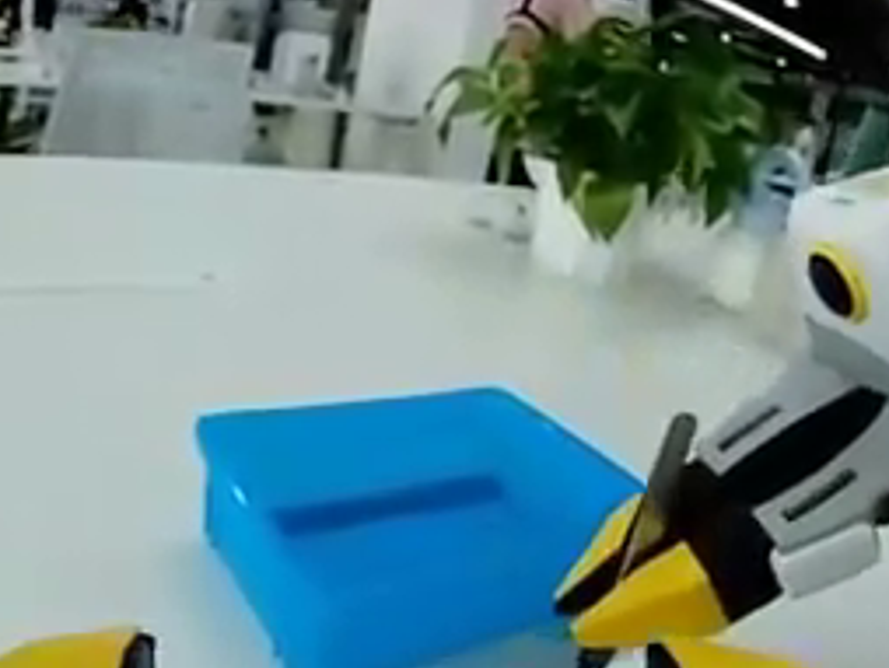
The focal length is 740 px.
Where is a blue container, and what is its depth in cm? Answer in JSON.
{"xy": [393, 536], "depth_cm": 33.1}
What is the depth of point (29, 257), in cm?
60.3
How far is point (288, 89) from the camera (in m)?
3.32
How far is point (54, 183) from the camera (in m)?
0.88
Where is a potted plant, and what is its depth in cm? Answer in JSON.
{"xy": [635, 124], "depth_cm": 73.7}
